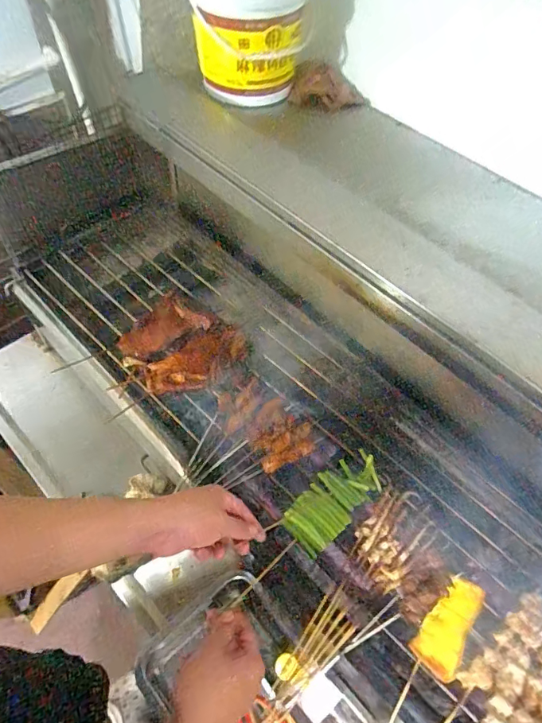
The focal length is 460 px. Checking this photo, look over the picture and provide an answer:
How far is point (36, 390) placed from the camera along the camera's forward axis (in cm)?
107.1

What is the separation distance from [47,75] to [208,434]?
1159 millimetres

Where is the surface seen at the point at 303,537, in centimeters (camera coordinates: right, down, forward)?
(4.2, 23.1, 58.6)

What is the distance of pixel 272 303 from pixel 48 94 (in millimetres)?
973

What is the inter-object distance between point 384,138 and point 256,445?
610 mm

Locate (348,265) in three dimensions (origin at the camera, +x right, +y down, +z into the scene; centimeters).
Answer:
(10.1, -12.2, 59.5)

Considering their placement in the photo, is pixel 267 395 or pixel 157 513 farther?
pixel 267 395

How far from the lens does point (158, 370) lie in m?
0.707

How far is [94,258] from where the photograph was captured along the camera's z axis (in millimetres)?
903

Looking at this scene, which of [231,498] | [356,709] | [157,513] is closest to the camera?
[157,513]

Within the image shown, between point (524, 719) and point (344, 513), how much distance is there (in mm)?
288

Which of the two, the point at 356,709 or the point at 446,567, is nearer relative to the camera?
the point at 446,567

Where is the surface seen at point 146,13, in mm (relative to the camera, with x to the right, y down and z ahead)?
(-307, -855, 1164)

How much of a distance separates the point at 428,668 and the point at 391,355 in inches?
17.29

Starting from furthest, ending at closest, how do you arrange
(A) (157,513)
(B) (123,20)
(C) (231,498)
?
(B) (123,20) → (C) (231,498) → (A) (157,513)

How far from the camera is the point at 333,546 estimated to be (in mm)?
586

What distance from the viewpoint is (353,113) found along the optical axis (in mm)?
864

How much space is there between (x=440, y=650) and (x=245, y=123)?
939 mm

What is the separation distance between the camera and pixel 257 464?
0.636 metres

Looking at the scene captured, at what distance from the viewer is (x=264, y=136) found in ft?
3.114

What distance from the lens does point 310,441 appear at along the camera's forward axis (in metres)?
0.648

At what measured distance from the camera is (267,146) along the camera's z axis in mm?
968
